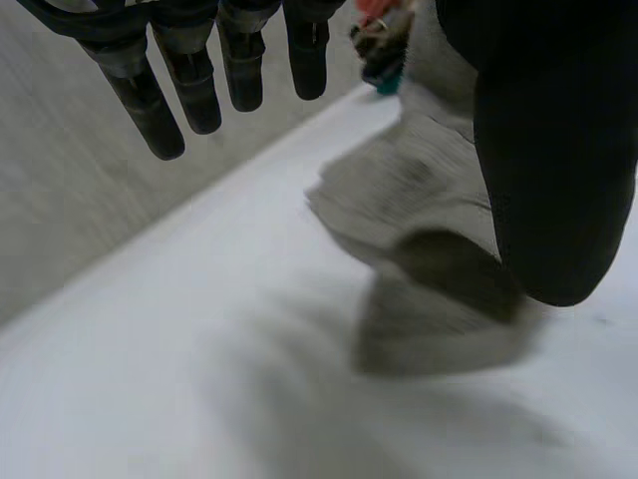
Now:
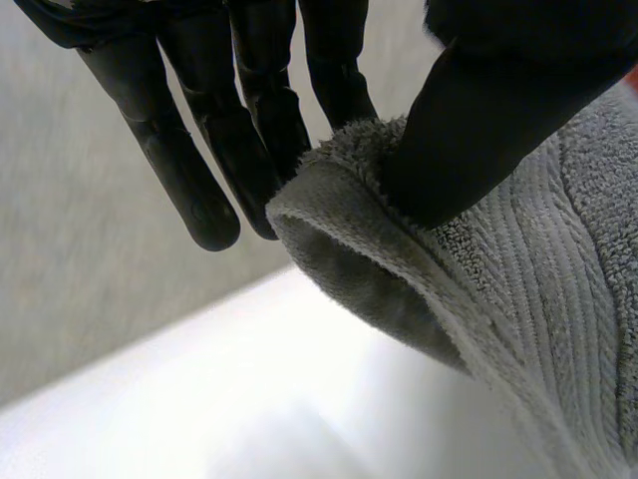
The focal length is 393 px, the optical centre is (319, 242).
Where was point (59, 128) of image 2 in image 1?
out of view
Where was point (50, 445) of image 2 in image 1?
out of view
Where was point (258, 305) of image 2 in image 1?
[161, 238]
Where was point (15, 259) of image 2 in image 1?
out of view
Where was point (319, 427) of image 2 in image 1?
[228, 309]
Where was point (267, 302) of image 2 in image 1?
[170, 232]
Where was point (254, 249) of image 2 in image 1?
[147, 186]
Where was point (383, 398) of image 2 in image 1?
[290, 266]
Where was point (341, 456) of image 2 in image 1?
[251, 324]
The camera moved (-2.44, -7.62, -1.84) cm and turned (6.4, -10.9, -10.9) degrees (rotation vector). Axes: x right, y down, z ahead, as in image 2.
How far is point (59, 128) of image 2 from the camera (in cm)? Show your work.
Same point in image 1: out of view, so can't triangulate
Depth by eye ≈ 59.8 cm
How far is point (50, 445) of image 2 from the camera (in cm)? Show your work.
Same point in image 1: out of view, so can't triangulate
Depth by eye ≈ 44.6 cm
